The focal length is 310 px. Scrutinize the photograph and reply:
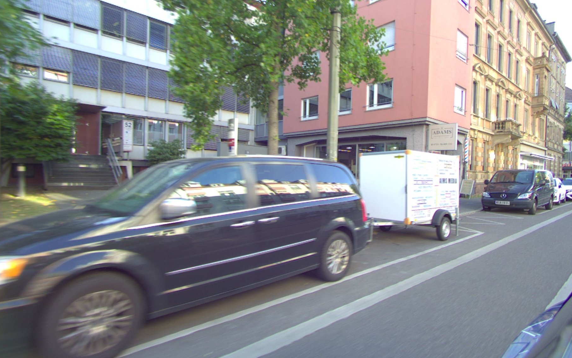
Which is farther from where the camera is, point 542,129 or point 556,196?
point 542,129

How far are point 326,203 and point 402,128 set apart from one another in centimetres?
1413

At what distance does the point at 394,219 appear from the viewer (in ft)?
23.4

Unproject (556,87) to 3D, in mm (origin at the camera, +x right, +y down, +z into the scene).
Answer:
(31717, -10277, 37059)

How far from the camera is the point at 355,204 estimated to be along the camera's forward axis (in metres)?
4.84

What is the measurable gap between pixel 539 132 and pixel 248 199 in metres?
39.5

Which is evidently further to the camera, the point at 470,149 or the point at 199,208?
the point at 470,149

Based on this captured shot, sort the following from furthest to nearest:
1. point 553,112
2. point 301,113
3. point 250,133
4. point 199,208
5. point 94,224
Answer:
point 553,112, point 250,133, point 301,113, point 199,208, point 94,224

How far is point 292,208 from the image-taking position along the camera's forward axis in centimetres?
380

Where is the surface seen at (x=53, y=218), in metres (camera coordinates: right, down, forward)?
(-2.26, 0.37, 2.99)

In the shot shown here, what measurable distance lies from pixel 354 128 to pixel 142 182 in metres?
16.8

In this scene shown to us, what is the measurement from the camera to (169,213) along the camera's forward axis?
281 centimetres

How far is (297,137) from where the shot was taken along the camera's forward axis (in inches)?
906

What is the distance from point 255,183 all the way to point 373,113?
15786 mm

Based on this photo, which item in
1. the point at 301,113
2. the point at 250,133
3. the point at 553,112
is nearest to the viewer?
the point at 301,113

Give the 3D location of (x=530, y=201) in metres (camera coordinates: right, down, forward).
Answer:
(9.79, 0.84, 12.69)

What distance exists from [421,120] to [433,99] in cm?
114

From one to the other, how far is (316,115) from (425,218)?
49.2 ft

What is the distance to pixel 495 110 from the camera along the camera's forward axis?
2304cm

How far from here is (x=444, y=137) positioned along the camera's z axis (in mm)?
15449

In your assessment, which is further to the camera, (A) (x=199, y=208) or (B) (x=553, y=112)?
(B) (x=553, y=112)

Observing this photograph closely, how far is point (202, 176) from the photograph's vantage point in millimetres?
3309

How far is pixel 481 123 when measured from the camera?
21091 millimetres
